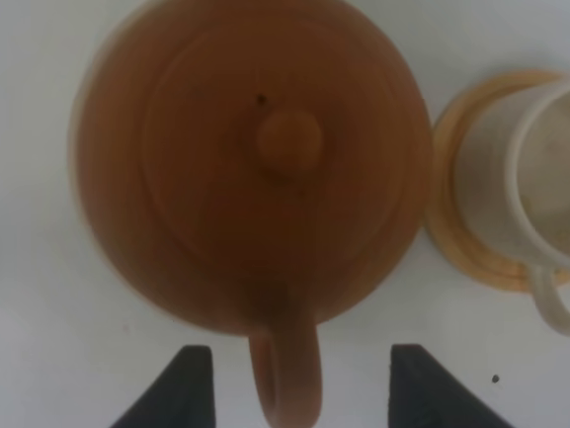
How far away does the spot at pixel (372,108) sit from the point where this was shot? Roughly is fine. Maybe 5 inches.
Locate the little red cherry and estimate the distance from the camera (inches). There isn't a little red cherry in this view.
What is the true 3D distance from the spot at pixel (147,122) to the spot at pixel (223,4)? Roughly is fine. It's about 1 inch.
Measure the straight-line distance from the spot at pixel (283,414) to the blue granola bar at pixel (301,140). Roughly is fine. There isn't a blue granola bar in this view.
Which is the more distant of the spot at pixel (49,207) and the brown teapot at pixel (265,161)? I think the spot at pixel (49,207).
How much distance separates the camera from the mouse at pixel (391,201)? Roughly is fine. I don't see the mouse anywhere in the frame.
